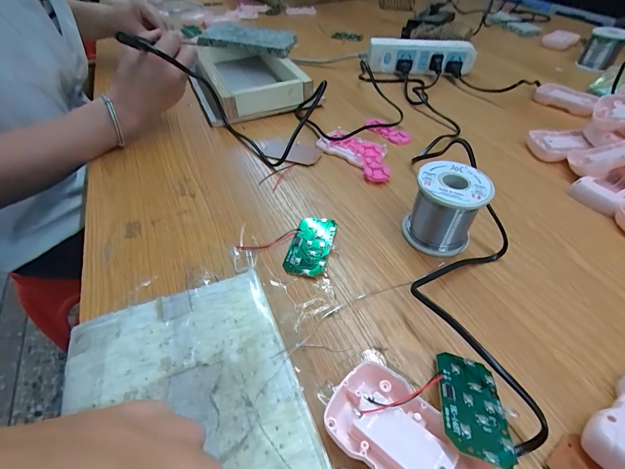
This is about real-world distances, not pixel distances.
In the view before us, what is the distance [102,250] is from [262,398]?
8.20 inches

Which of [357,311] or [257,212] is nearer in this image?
[357,311]

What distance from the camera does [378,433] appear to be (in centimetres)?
18.5

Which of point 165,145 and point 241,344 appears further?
point 165,145

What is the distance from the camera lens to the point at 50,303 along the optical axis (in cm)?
66.1

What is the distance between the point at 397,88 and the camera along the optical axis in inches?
23.70

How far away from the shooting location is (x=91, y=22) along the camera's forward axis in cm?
59.9

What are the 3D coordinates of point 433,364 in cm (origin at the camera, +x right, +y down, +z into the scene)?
(8.6, 9.2, 23.1)

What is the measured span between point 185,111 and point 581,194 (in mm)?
536

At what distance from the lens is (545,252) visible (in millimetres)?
308

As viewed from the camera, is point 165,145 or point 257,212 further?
point 165,145

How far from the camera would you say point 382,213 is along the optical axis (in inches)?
13.52

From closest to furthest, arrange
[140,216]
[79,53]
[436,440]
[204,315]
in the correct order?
[436,440]
[204,315]
[140,216]
[79,53]

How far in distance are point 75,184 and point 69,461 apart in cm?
54.1

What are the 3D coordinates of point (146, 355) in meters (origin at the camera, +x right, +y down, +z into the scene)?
(-0.116, 0.085, 0.228)

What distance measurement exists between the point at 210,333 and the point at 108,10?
2.250 feet

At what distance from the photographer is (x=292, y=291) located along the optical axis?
0.27 meters

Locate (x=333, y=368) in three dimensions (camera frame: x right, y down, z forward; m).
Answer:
(0.015, 0.094, 0.228)

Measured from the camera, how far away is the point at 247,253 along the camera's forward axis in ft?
0.98

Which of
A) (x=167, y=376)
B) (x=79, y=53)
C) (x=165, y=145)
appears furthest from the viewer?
(x=79, y=53)

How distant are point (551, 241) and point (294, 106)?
0.38 m

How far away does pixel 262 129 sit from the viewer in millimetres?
493

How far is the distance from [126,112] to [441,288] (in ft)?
1.45
